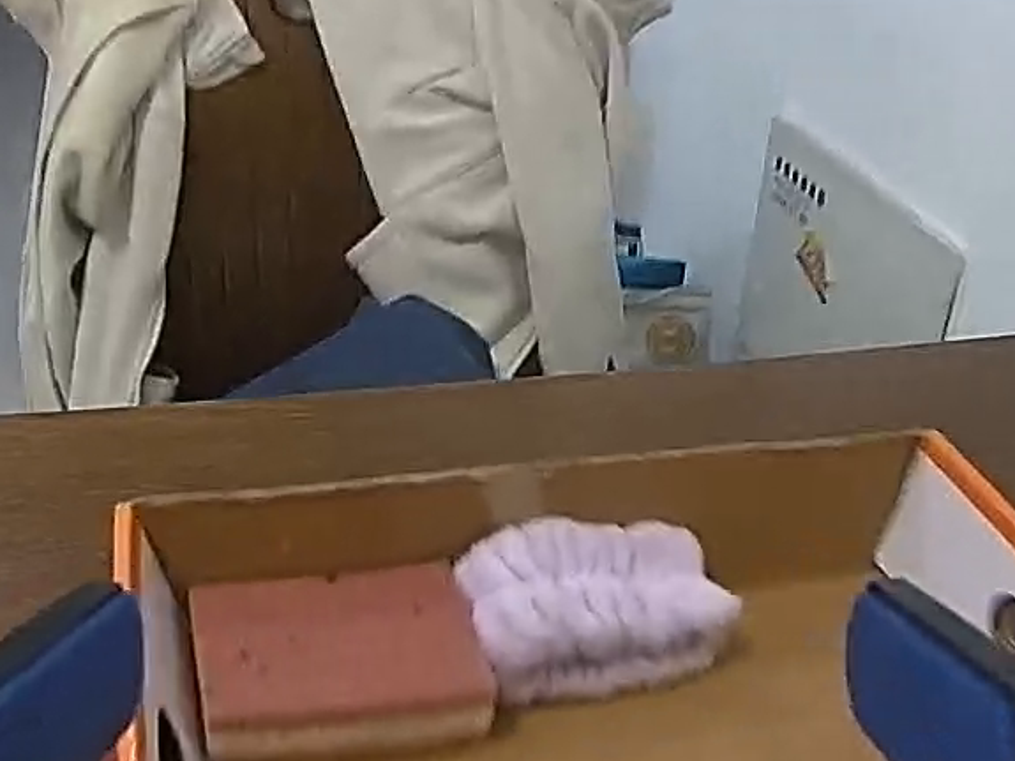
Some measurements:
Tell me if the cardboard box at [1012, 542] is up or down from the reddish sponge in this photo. Up.
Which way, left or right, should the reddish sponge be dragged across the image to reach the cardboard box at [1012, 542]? Right.
